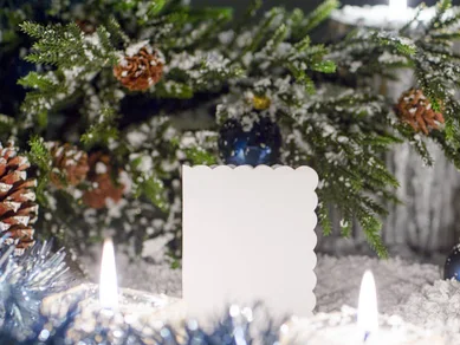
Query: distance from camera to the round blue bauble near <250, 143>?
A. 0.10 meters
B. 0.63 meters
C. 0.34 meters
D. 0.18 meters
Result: B
